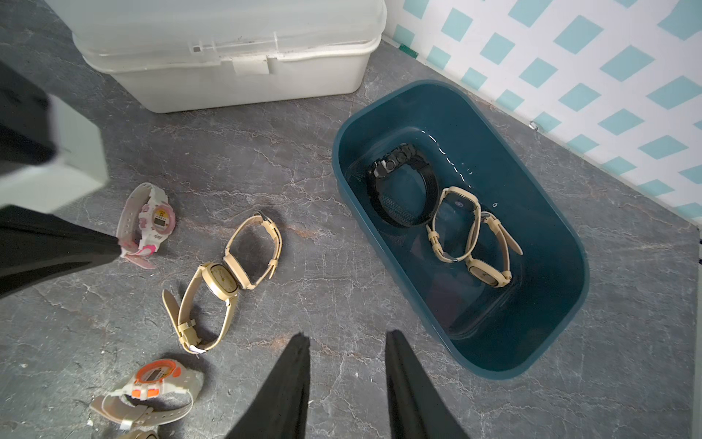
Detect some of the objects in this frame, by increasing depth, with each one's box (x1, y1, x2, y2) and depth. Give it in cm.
- white and orange watch: [90, 359, 203, 430], 19.5 cm
- white plastic storage box: [47, 0, 387, 113], 21.0 cm
- beige watch: [162, 211, 282, 354], 21.7 cm
- white and pink watch: [116, 183, 176, 269], 22.5 cm
- dark teal plastic bin: [332, 80, 589, 379], 24.1 cm
- black watch: [366, 143, 439, 228], 24.8 cm
- beige watch: [465, 212, 523, 288], 25.1 cm
- beige watch: [426, 186, 481, 263], 26.2 cm

